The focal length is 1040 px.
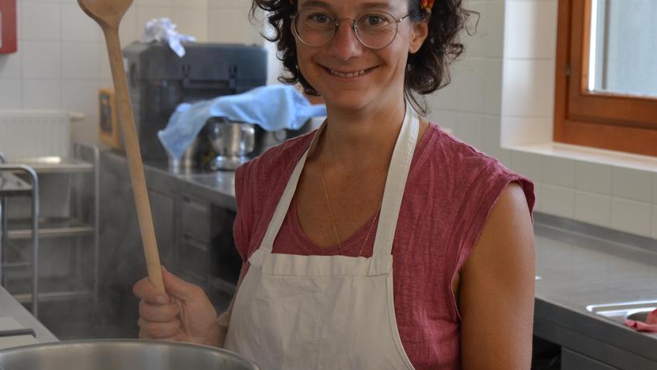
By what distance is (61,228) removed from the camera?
4673 millimetres

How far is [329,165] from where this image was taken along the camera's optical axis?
55.1 inches

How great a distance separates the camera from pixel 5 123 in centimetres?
476

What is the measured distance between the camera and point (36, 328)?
64.9 inches

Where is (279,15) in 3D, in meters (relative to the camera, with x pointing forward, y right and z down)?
(1.49, -0.07, -0.24)

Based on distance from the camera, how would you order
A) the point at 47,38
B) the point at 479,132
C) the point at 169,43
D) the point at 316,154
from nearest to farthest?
the point at 316,154, the point at 479,132, the point at 169,43, the point at 47,38

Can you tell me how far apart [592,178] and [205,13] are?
300 cm

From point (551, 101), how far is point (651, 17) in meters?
0.46

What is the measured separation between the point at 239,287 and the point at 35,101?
3.81 m

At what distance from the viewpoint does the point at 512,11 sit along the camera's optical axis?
3103 millimetres

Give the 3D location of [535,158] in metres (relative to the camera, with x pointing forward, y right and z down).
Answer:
(3.01, 0.60, -0.08)

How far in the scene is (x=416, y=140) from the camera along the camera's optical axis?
133cm

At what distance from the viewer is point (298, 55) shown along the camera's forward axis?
4.28 feet

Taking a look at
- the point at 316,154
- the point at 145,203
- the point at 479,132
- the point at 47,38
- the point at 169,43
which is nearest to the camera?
the point at 145,203

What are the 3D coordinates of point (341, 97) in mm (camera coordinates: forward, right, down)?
(1273, 16, -107)

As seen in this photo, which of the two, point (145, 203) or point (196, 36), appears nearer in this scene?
point (145, 203)

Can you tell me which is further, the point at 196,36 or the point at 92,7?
the point at 196,36

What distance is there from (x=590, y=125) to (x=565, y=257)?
66cm

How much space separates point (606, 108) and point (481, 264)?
1.95 metres

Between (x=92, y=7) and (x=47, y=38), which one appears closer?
(x=92, y=7)

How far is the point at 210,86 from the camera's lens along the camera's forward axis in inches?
169

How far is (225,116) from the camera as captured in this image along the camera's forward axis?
393 centimetres

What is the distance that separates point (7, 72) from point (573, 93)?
283 centimetres
